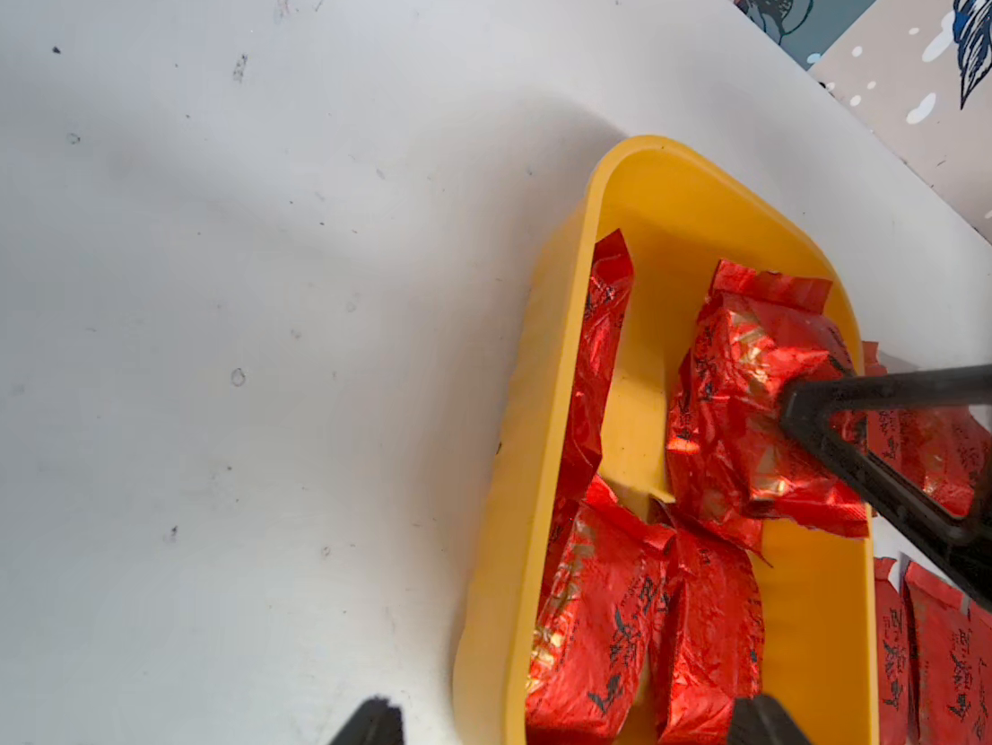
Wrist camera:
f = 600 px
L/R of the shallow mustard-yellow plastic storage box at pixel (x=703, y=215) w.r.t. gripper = right
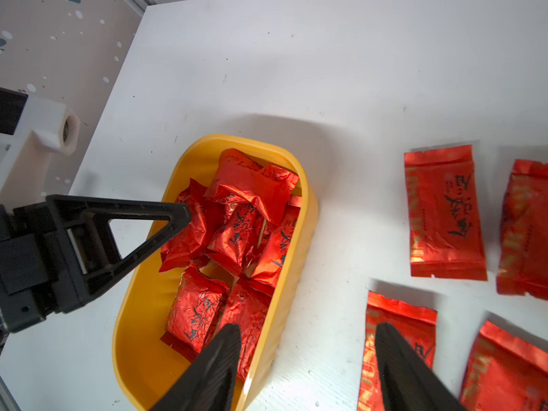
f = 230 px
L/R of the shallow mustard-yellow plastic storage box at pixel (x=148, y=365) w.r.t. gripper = left
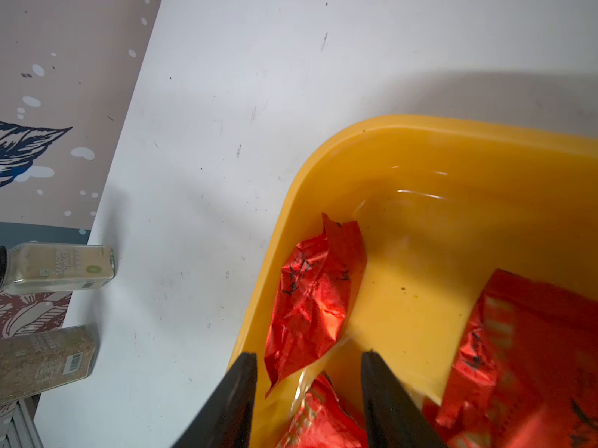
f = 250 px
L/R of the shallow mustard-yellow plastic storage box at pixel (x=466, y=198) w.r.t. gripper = right
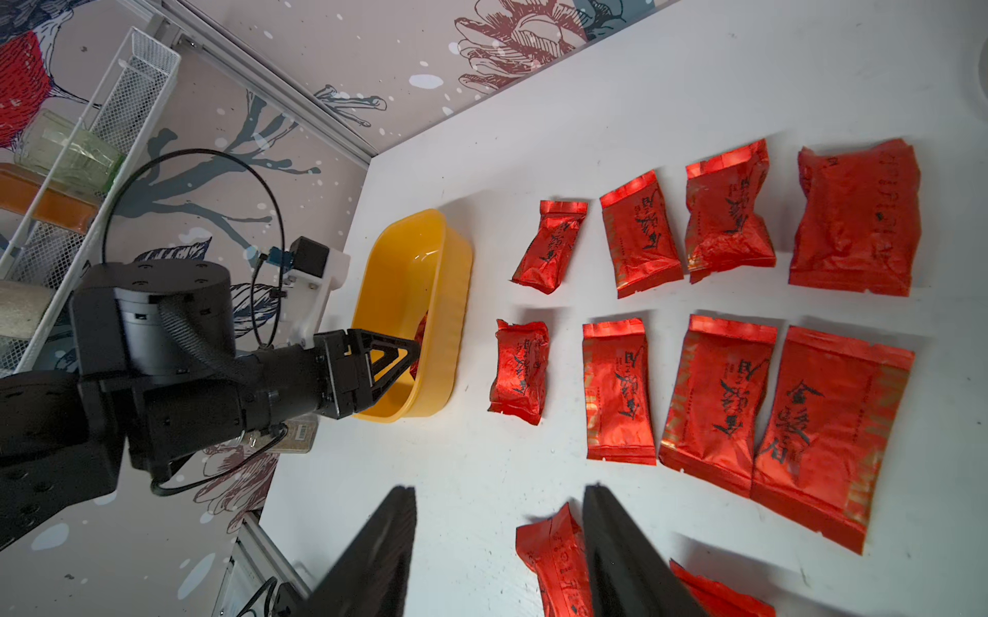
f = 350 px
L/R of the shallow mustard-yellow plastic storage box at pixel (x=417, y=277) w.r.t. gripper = left
